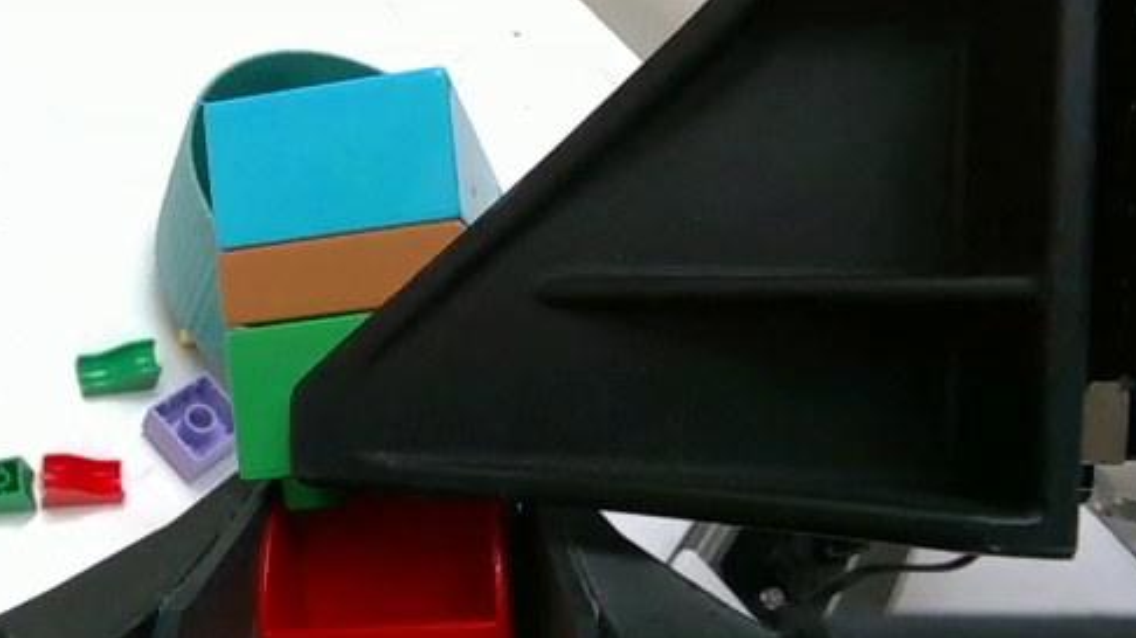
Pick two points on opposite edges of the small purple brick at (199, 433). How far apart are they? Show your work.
Real span: about 3.5 cm
Opposite edges: (169, 395), (220, 458)
Apparent span = sqrt((220 - 169)^2 + (458 - 395)^2) = 81 px
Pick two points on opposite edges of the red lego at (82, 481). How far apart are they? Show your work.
Real span: about 3.0 cm
Opposite edges: (43, 481), (120, 481)
Apparent span = 120 - 43 = 77 px
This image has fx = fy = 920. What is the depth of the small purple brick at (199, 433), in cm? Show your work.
Depth = focal length * real span / apparent span = 920 * 3.5 / 81 = 39.8 cm
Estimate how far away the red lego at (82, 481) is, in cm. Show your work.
Depth = focal length * real span / apparent span = 920 * 3.0 / 77 = 35.8 cm
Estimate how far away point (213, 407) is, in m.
0.404
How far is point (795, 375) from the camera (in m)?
0.096
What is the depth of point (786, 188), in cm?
9.5
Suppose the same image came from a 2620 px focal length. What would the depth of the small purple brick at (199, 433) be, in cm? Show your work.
Depth = focal length * real span / apparent span = 2620 * 3.5 / 81 = 113.2 cm
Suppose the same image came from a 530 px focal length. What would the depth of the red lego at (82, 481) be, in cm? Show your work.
Depth = focal length * real span / apparent span = 530 * 3.0 / 77 = 20.6 cm
